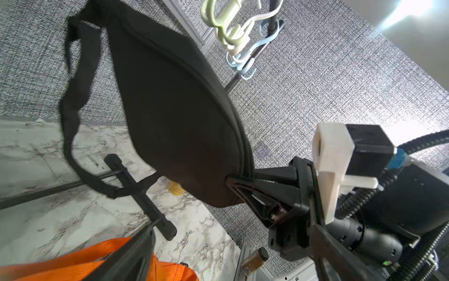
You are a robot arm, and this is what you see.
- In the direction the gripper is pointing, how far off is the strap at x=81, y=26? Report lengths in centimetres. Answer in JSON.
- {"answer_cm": 12.9}
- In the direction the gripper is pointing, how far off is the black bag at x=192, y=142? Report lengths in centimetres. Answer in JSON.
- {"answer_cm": 9.1}
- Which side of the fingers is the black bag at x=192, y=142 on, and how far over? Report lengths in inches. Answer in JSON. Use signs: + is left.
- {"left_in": 1.6}
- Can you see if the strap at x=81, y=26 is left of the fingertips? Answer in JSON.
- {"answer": true}
